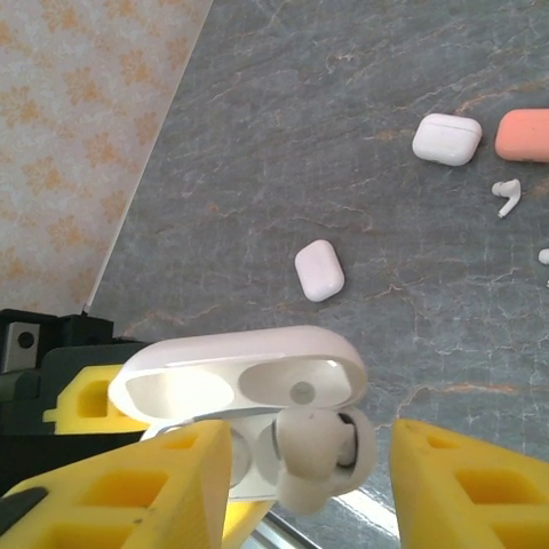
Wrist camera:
If the photo were flipped vertically, which side would the small white case located at (445, 140) be on, left or right? Return JSON.
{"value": "right"}

Which vertical rule-of-thirds line is the small white case located at (445, 140) farther from: left or right? Return JSON.
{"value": "left"}

